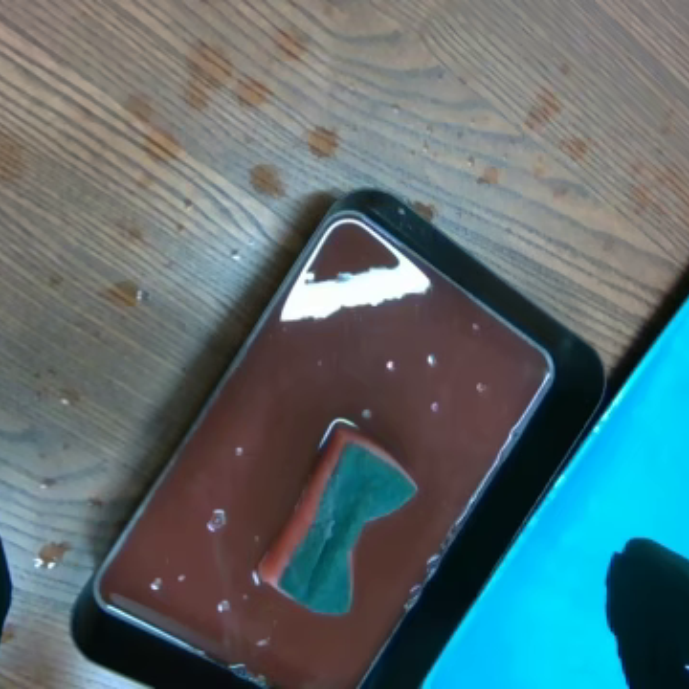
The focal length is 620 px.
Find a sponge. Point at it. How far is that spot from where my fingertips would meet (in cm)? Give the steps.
Where the fingertips would meet: pixel (305, 565), depth: about 9.5 cm
Sponge: pixel (360, 487), depth: about 34.7 cm
Forward = object depth - fingertip depth = 34.7 - 9.5 = 25.2 cm
Right of the fingertips: about 2.8 cm
Down from the fingertips: about 4.5 cm
Distance = sqrt(forward^2 + right^2 + down^2) = sqrt(25.2^2 + 2.8^2 + 4.5^2) = 25.8 cm
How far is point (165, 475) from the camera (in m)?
0.330
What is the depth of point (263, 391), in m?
0.338
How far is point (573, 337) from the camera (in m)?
0.362
